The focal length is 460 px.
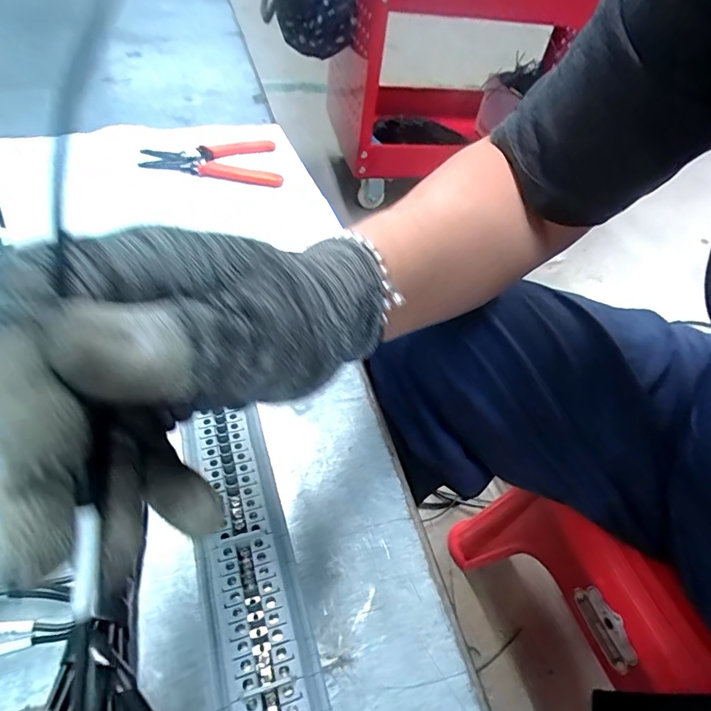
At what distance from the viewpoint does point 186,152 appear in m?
0.53

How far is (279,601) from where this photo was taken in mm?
192

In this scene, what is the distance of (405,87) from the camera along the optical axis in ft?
5.88

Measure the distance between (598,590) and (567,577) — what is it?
0.04 meters

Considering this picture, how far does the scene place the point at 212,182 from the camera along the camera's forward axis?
52.9 cm

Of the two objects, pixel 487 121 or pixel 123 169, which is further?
pixel 487 121

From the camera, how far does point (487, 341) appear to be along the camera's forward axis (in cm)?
33.5

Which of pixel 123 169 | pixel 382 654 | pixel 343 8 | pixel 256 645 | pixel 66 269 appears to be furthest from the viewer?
pixel 343 8

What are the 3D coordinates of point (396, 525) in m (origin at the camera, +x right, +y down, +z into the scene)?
(0.024, 0.098, 0.267)

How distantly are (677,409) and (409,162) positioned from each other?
3.731 ft

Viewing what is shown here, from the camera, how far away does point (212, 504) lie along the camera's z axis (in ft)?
0.45

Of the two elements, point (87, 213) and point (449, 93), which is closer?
point (87, 213)

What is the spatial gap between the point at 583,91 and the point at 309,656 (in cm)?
28.8

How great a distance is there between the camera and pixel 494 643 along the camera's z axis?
62.8cm

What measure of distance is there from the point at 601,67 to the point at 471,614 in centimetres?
66.0

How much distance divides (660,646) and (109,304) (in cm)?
47.4

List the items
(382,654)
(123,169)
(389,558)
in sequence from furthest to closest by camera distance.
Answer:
(123,169) → (389,558) → (382,654)

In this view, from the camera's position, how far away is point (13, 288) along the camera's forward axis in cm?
9.7

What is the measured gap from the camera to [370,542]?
0.850 ft

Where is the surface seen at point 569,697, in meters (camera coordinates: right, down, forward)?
(0.273, 0.436, 0.592)

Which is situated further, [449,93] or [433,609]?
[449,93]

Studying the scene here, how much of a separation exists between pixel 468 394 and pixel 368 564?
15.8cm

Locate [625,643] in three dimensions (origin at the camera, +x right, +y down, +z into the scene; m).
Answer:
(0.237, 0.253, 0.408)
